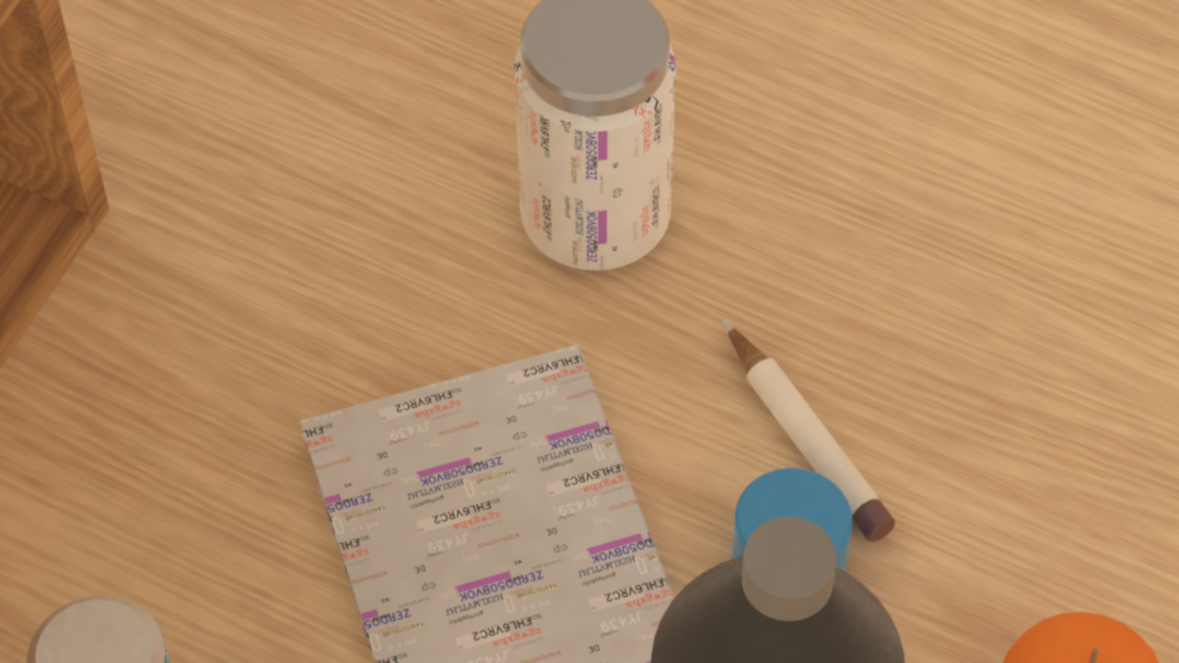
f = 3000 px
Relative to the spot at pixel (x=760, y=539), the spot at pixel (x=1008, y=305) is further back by 0.42 m.
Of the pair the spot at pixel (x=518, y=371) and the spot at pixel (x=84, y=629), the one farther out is the spot at pixel (x=518, y=371).
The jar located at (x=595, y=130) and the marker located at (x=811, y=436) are 0.17 m apart.
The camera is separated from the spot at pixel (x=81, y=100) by 1.35 m.
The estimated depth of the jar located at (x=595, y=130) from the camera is 1.31 m.
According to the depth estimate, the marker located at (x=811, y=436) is 1.34 m from the camera.
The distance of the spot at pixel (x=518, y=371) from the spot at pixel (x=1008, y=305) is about 0.23 m.
